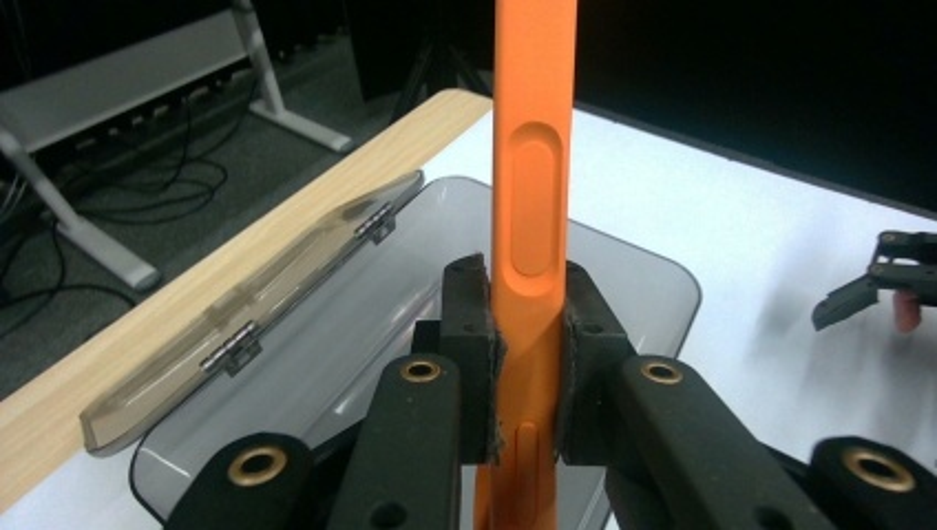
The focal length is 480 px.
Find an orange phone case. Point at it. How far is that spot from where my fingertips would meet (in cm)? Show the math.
Where the fingertips would meet: pixel (509, 297), depth ~ 11.4 cm
Orange phone case: pixel (535, 23), depth ~ 7.7 cm
Ahead = object depth - fingertip depth = 7.7 - 11.4 = -3.7 cm
Right of the fingertips ~ 0.1 cm
Down from the fingertips ~ -4.6 cm
Total distance = sqrt(ahead**2 + right**2 + down**2) = sqrt((-3.7)**2 + 0.1**2 + (-4.6)**2) = 5.9 cm
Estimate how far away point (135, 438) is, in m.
0.200
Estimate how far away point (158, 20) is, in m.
1.401
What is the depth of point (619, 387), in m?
0.072
